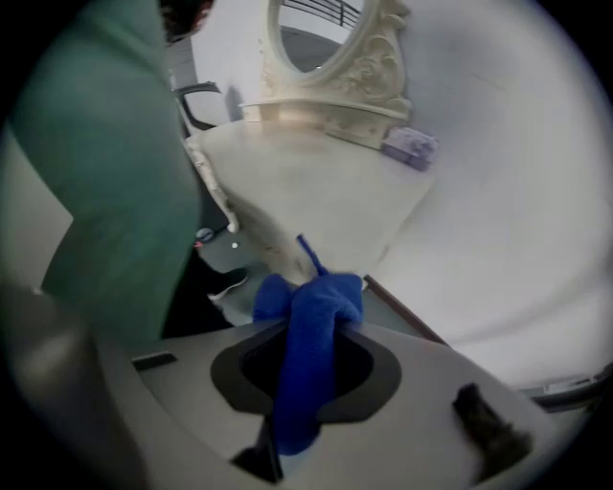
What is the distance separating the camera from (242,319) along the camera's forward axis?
0.72 metres

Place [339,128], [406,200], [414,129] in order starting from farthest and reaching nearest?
[339,128] → [414,129] → [406,200]

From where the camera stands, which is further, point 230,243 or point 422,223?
point 230,243

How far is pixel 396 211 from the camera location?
0.16 m

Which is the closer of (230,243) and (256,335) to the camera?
(256,335)

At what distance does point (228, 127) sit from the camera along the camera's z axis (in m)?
0.51

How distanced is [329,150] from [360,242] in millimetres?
229

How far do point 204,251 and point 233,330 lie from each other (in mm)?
1217

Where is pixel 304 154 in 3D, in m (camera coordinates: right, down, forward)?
(-0.008, -0.174, 0.252)

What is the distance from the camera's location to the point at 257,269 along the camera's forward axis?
0.91 metres

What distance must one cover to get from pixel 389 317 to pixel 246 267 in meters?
0.90

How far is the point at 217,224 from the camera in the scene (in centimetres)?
106.4

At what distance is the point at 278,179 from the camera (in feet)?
0.65

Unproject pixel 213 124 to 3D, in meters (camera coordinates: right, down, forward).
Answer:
(-0.598, -0.756, 0.655)

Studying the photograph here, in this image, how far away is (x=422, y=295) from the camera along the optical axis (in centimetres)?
49.0

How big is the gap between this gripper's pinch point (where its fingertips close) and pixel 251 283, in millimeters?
835

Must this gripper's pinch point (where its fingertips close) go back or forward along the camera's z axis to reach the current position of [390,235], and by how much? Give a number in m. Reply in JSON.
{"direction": "forward", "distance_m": 0.033}

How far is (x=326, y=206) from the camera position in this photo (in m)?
0.17

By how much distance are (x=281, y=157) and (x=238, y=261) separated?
0.87m

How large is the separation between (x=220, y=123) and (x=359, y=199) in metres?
1.10

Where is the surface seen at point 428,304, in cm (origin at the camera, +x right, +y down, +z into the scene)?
(50.8, 25.4, 48.0)

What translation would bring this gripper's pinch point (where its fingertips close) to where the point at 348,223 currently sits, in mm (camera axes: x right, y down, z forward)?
(49, -76, 43)

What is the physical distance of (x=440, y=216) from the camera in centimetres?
33.6

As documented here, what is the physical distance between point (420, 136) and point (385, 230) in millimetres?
238

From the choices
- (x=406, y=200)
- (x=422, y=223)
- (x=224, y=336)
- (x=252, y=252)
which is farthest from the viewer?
(x=252, y=252)

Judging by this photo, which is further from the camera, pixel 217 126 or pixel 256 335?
pixel 217 126

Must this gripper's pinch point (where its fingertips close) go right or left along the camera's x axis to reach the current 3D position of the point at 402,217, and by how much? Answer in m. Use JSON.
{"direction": "right", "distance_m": 0.121}
